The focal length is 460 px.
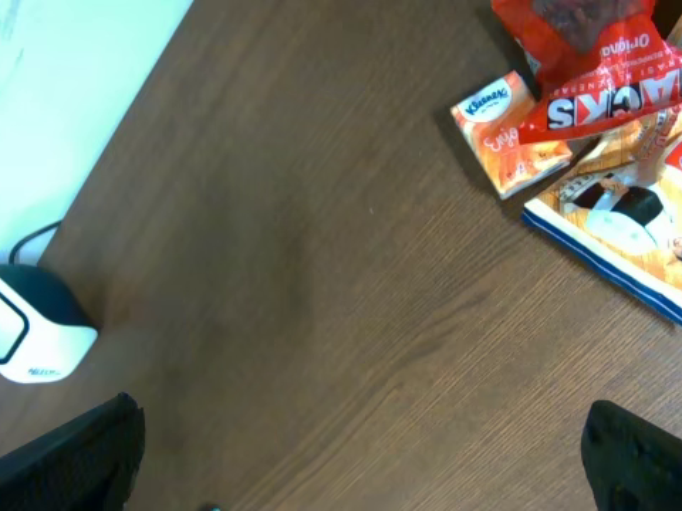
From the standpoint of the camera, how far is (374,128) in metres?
0.388

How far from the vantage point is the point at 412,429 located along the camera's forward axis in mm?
361

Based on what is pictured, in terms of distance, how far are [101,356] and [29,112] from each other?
0.263m

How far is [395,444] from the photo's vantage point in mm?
367

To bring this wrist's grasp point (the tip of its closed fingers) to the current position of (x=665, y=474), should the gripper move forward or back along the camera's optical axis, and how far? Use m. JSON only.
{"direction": "back", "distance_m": 0.027}

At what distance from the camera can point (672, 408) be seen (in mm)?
286

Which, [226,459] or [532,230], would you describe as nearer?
[532,230]

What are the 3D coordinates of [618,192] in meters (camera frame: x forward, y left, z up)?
(0.272, -0.169, 0.038)

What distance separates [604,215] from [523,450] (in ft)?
0.577

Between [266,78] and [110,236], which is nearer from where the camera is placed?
[266,78]

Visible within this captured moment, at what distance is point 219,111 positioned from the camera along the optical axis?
465 millimetres

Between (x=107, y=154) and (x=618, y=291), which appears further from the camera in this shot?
(x=107, y=154)

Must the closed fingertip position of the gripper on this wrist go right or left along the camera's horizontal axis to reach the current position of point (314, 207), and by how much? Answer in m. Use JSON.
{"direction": "left", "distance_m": 0.027}

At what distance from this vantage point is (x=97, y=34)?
44.9 centimetres

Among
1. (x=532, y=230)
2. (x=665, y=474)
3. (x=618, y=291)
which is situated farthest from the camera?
(x=532, y=230)

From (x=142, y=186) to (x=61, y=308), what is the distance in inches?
6.27

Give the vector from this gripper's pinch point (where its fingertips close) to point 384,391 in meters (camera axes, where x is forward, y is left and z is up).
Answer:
(0.278, -0.032, -0.075)

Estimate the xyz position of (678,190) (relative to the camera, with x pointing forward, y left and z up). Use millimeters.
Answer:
(255, -194, 37)

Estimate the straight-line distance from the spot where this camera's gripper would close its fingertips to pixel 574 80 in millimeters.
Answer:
257

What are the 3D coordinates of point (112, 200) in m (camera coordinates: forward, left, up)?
(0.528, 0.255, 0.061)

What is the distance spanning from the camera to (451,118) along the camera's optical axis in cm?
35.9

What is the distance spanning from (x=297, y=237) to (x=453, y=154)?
0.154 meters

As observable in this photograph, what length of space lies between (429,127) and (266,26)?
201 mm

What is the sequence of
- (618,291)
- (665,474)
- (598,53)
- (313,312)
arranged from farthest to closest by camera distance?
1. (313,312)
2. (618,291)
3. (598,53)
4. (665,474)

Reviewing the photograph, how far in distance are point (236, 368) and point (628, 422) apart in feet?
1.304

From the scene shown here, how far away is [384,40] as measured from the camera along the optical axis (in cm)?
38.8

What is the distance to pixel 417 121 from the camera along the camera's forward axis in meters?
0.372
